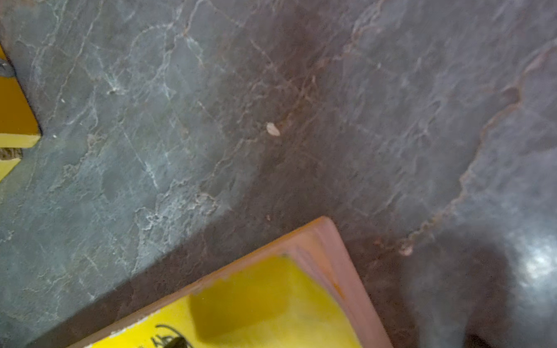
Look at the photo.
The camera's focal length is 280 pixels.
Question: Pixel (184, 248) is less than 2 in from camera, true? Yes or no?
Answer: No.

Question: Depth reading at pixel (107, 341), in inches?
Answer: Maybe 4.8 in.

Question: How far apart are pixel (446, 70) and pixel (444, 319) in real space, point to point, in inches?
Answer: I'd say 3.1 in.

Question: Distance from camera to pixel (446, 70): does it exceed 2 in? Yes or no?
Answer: Yes.

